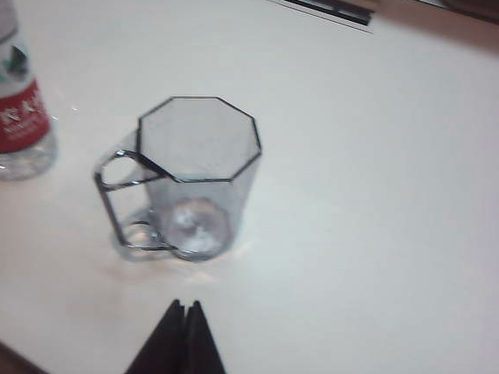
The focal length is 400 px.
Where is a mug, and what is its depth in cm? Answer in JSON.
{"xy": [195, 148], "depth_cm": 29.2}
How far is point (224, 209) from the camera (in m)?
0.26
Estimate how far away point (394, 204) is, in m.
0.36
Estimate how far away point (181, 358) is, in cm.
9.1
